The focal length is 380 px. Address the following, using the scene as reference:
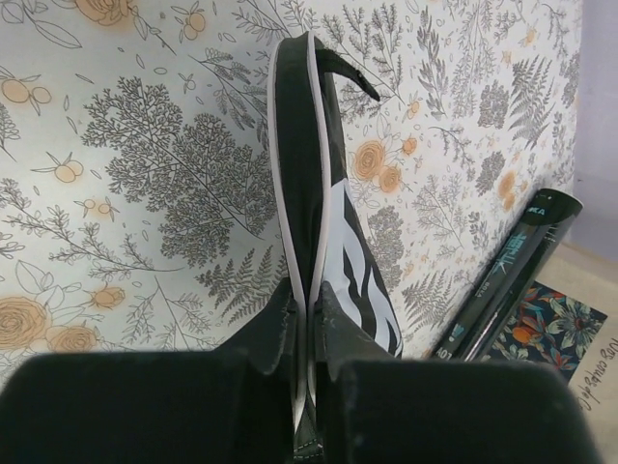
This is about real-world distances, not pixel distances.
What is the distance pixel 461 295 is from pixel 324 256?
1.769 ft

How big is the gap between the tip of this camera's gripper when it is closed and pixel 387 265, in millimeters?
312

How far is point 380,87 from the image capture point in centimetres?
33.1

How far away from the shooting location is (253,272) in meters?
0.333

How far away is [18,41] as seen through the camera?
18.6 centimetres

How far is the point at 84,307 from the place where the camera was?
259mm

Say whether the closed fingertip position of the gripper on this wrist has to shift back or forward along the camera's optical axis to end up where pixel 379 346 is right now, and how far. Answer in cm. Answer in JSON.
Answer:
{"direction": "back", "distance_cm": 6.5}

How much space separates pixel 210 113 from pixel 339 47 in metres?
0.116

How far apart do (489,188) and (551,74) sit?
0.166 metres

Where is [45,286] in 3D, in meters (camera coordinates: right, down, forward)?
(-0.170, 0.033, 0.239)

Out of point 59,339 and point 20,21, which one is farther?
point 59,339

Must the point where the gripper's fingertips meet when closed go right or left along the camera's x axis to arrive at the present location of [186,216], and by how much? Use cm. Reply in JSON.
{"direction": "left", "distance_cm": 8.8}

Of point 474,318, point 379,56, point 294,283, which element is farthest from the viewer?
point 474,318

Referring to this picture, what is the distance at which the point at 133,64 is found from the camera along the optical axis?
0.218 m

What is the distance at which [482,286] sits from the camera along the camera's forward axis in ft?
1.962

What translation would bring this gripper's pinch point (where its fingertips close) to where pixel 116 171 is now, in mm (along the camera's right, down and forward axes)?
(-120, -60, 86)

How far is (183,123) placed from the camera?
0.812 ft

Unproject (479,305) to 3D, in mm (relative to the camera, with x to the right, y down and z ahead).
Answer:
(268, 111, 594)

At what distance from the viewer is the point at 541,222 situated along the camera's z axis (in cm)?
57.2

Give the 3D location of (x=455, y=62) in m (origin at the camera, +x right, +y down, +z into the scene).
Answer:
(0.145, -0.173, 0.373)

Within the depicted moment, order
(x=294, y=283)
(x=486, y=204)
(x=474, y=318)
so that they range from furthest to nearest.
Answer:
(x=474, y=318) > (x=486, y=204) > (x=294, y=283)

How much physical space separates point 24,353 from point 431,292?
46.4 cm

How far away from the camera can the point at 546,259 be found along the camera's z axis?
57.7 centimetres

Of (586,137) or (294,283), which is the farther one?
(586,137)

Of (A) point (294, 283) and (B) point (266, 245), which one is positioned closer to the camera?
(A) point (294, 283)

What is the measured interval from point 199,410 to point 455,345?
2.034 ft

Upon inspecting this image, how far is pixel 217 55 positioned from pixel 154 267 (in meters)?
0.154
